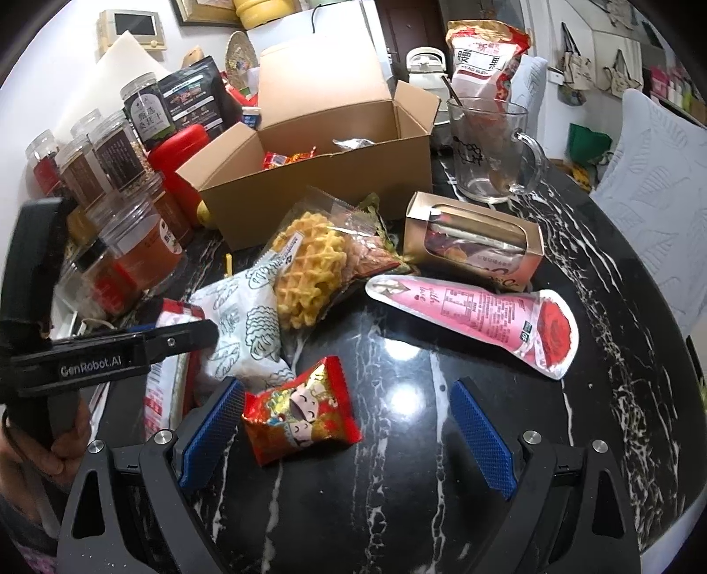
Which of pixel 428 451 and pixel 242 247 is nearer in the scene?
pixel 428 451

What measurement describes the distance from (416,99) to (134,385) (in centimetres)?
42.6

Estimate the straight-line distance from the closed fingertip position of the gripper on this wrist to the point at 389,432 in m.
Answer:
0.047

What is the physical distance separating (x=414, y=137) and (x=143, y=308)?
36.3 cm

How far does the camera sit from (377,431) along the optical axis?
0.145 metres

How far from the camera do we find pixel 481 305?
16.5 cm

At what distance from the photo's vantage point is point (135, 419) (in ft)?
0.580

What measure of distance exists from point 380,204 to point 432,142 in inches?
8.25

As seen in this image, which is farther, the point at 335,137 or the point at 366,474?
the point at 335,137

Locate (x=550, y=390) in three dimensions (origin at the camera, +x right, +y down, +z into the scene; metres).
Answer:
(0.128, 0.056, 0.130)

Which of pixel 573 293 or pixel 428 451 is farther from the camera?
pixel 573 293

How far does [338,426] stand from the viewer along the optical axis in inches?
5.34

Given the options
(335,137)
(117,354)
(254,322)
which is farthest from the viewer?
(335,137)

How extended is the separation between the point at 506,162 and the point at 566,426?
23.7 centimetres

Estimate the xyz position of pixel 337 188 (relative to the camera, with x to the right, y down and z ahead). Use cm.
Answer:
(-0.9, -10.4, 23.4)

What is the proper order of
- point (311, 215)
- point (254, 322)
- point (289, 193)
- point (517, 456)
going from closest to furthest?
1. point (517, 456)
2. point (254, 322)
3. point (311, 215)
4. point (289, 193)

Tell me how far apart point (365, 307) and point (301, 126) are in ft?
1.167

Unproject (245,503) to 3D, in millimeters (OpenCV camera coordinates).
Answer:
(-64, 126, 126)

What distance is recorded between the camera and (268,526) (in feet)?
0.377

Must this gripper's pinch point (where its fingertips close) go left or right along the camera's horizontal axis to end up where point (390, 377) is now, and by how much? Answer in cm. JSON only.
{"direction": "right", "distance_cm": 2.6}

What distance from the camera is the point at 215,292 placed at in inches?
6.93

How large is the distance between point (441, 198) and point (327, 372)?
0.145 metres

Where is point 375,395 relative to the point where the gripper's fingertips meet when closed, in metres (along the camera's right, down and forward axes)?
(0.016, 0.021, 0.030)

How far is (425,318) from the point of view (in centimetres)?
16.5

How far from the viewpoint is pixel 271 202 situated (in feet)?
0.807

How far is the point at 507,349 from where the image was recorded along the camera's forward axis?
14.5cm

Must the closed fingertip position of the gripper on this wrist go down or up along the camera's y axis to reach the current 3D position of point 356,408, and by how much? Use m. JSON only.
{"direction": "down", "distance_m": 0.028}
